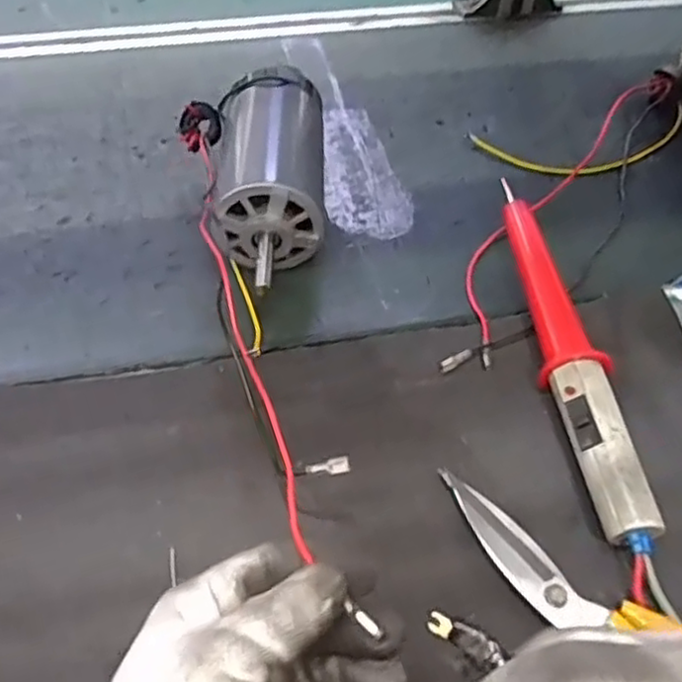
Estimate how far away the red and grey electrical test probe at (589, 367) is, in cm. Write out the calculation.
Edge pixels: (501, 180), (656, 537)
Real span ~ 25.6 cm
Apparent span = sqrt((656 - 501)**2 + (537 - 180)**2) = 389 px
Focal length ~ 690 px
Depth = focal length * real span / apparent span = 690 * 25.6 / 389 = 45.4 cm
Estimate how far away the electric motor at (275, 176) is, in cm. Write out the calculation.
Edge pixels: (261, 68), (266, 289)
Real span ~ 16.8 cm
Apparent span = sqrt((266 - 261)**2 + (289 - 68)**2) = 221 px
Depth = focal length * real span / apparent span = 690 * 16.8 / 221 = 52.5 cm
